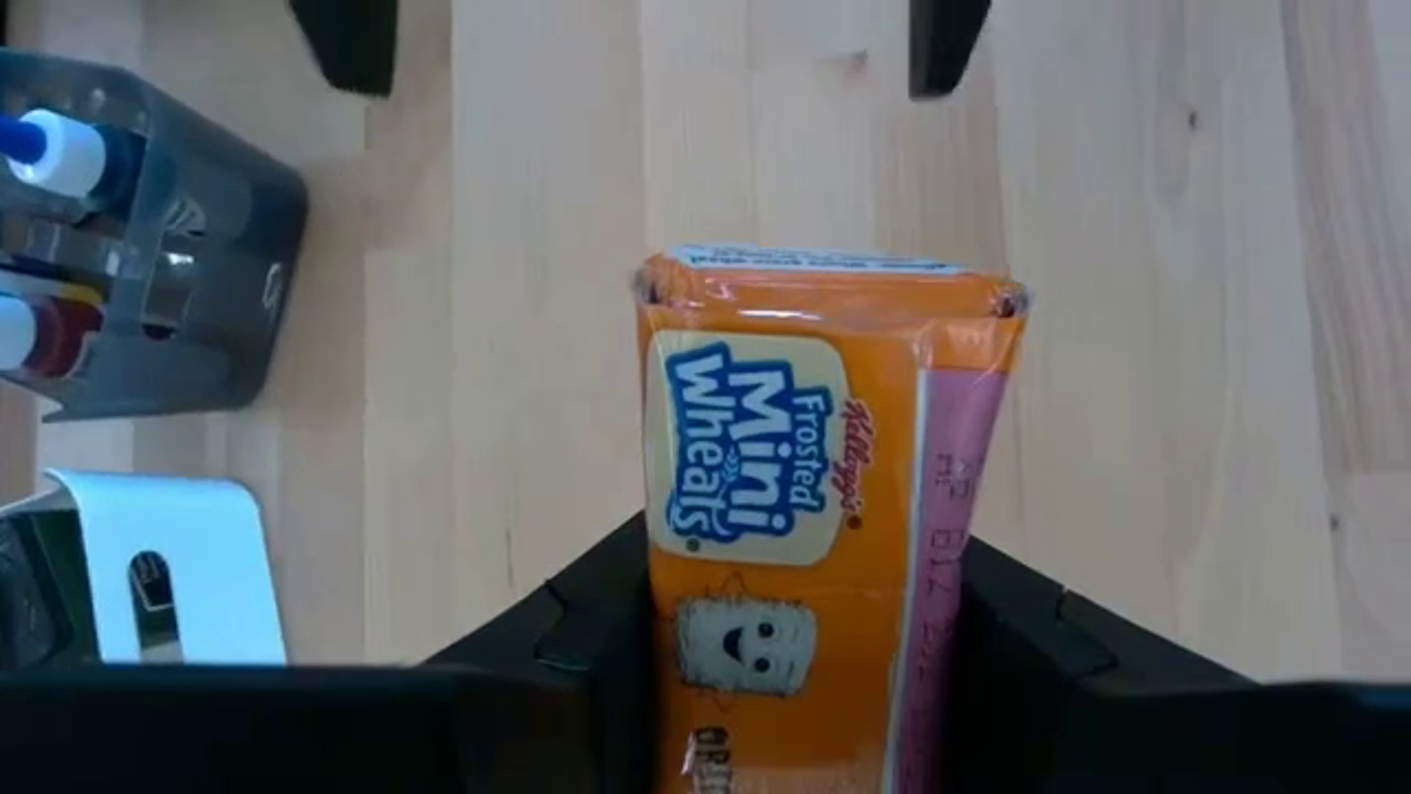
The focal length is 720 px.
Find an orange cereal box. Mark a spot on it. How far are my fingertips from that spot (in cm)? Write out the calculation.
Where the fingertips would meet: at (778, 529), depth ~ 11.0 cm
Orange cereal box: at (830, 353), depth ~ 7.0 cm
Ahead = object depth - fingertip depth = 7.0 - 11.0 = -4.0 cm
Right of the fingertips ~ 0.1 cm
Down from the fingertips ~ -2.4 cm
Straight-line distance = sqrt(ahead**2 + right**2 + down**2) = sqrt((-4.0)**2 + 0.1**2 + (-2.4)**2) = 4.7 cm
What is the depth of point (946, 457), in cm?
7.1
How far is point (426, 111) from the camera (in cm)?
33.2
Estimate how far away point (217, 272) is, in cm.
30.4
